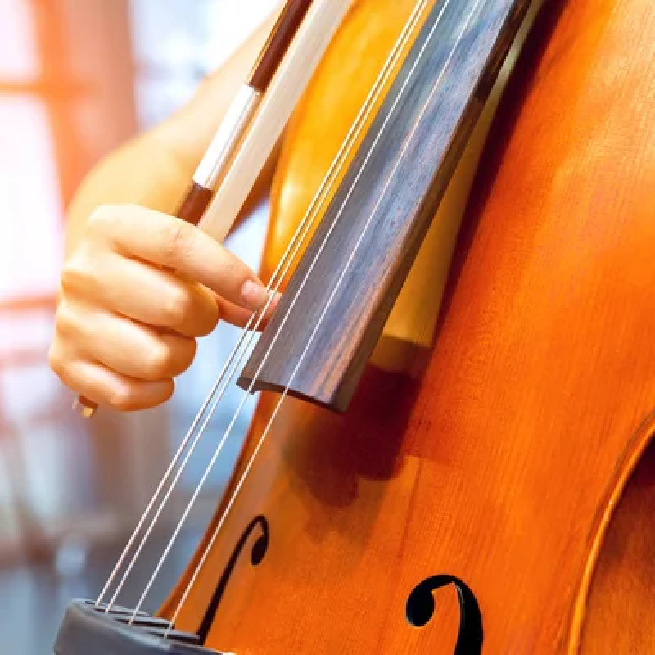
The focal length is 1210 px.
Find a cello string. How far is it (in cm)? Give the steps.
Position in the image: (239, 351)
Opposite edges: (112, 606), (367, 105)
Size in pixels = √((367 − 112)² + (606 − 105)²) = 562 px
Real size ≈ 26.0 cm
Distance = focal length × real size / size in pixels = 1210 × 26.0 / 562 = 56.0 cm
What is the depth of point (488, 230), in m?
0.486
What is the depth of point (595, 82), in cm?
46.9
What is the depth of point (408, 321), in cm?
49.9
